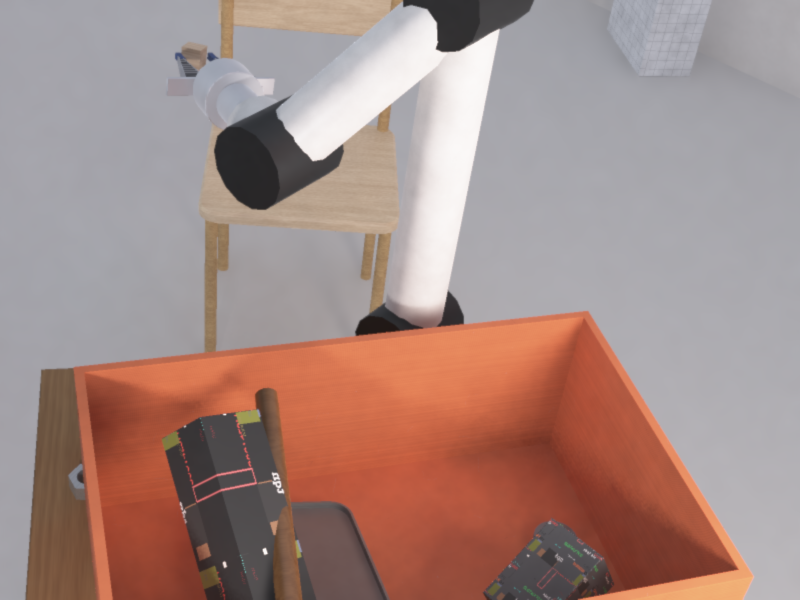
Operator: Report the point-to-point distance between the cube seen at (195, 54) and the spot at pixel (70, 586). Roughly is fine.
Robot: Close to 2 feet.
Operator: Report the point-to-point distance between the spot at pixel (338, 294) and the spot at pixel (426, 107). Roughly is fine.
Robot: Close to 6 feet.
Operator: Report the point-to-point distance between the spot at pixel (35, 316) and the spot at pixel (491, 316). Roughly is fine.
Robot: Close to 4 feet.
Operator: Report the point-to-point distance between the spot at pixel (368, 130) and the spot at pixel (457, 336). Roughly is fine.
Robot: Close to 5 feet.
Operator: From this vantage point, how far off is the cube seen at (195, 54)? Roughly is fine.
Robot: Approximately 5 feet.
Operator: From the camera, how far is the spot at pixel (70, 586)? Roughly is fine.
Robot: Close to 4 feet.
